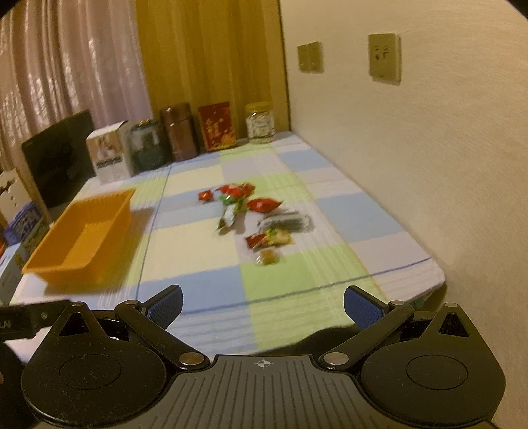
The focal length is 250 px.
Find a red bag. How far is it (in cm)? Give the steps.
Pixel: (259, 204)
Edges: (246, 205), (279, 205)
Size in pixels = 279 - 246 = 33 px
Real size ≈ 6.6 cm
Distance from the camera = focal length * real size / size in pixels = 250 * 6.6 / 33 = 50.0 cm
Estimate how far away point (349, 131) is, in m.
0.52
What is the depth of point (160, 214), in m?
0.54
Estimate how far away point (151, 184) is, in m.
0.69
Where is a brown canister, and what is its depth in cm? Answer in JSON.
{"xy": [177, 118], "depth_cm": 72.1}
